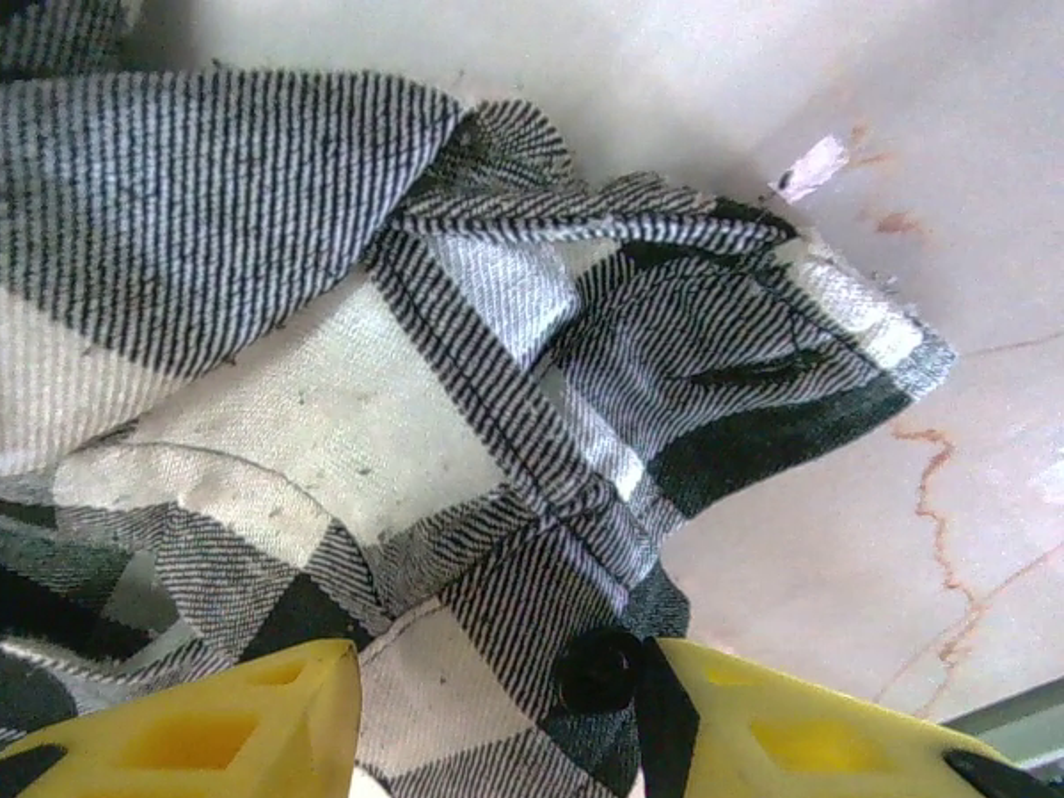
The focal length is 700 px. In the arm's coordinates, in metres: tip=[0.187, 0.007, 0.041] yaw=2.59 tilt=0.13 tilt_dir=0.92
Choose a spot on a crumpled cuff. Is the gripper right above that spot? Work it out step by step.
Crumpled cuff: pixel (462, 695)
Spot straight below the gripper: (502, 676)
Error right in the picture ≈ -0.005 m
Error up in the picture ≈ -0.001 m
Picture right, in the arm's axes = (cos(yaw), sin(yaw)) = (cos(2.59), sin(2.59)) = (-0.852, 0.524)
Picture up, in the arm's axes = (-sin(yaw), cos(yaw)) = (-0.524, -0.852)
Move = error right × picture right + error up × picture up = -0.005 × (-0.852, 0.524) + (-0.001) × (-0.524, -0.852) = (0.005, -0.002) m
Target = tip + move = (0.187, 0.007) + (0.005, -0.002) = (0.192, 0.005) m
Distance to move = √(0.005² + (-0.002)²) = 0.005 m
Lined up (within 0.02 m)? 0.005 < 0.02, so yes
